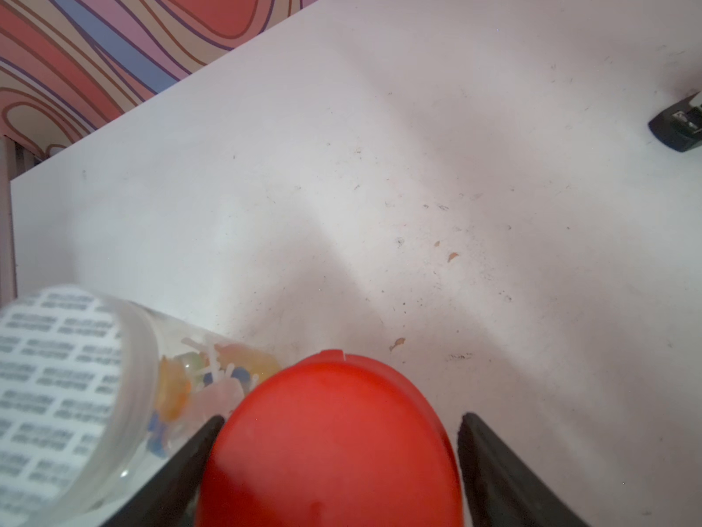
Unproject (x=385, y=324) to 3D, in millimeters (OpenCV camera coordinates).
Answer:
(21, 35, 181)

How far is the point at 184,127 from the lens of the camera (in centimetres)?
27.6

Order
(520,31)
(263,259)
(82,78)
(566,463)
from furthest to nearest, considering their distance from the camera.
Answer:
(82,78)
(520,31)
(263,259)
(566,463)

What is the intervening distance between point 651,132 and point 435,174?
14.5cm

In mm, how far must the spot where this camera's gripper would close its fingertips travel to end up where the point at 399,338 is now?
87

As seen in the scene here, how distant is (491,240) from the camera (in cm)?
19.2

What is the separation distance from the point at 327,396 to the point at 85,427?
5.6 centimetres

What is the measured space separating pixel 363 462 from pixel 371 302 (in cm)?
12.2

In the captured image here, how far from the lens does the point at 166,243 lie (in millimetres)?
227

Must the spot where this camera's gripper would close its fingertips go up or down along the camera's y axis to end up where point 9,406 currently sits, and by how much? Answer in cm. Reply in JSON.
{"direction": "up", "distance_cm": 1.7}

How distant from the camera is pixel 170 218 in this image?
0.774 feet

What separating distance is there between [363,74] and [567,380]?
0.867 feet

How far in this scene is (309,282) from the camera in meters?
0.198

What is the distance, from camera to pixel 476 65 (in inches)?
9.89

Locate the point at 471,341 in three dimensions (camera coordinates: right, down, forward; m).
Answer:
(0.069, 0.042, 0.171)

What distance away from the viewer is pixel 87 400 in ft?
0.229

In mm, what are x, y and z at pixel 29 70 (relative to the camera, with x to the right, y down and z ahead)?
(-314, -176, 282)

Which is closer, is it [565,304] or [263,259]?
[565,304]

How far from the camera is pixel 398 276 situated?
0.191 m

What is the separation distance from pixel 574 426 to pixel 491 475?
0.362 ft

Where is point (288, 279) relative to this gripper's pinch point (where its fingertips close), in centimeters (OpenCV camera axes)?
(-4.2, -4.0, 10.6)

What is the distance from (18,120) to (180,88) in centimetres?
17.4

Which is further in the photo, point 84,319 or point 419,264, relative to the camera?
point 419,264

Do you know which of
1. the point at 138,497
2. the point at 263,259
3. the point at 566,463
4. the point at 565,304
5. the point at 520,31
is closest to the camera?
the point at 138,497

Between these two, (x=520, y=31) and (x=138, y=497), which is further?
(x=520, y=31)

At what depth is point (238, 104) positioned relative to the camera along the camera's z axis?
0.909 feet

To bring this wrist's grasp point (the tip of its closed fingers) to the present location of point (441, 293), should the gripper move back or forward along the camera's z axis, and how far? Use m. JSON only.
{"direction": "forward", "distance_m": 0.088}
